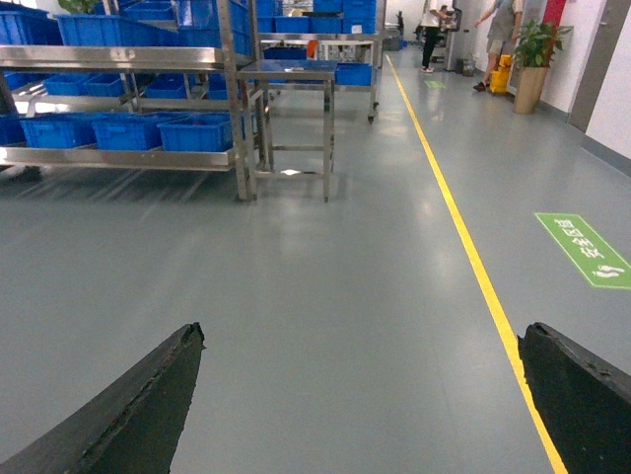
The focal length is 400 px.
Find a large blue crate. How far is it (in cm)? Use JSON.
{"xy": [207, 132], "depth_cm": 222.5}
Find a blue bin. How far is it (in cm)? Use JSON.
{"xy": [21, 29], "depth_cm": 203.2}
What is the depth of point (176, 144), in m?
2.282
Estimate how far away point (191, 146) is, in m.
2.277
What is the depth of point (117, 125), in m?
2.287
